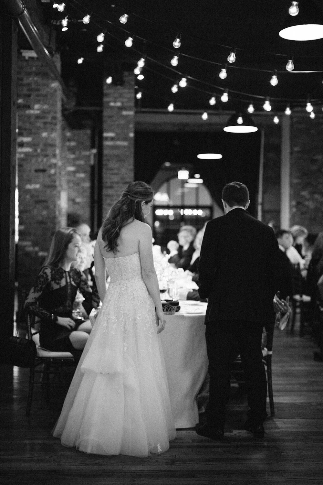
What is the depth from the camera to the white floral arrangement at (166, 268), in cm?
480.9
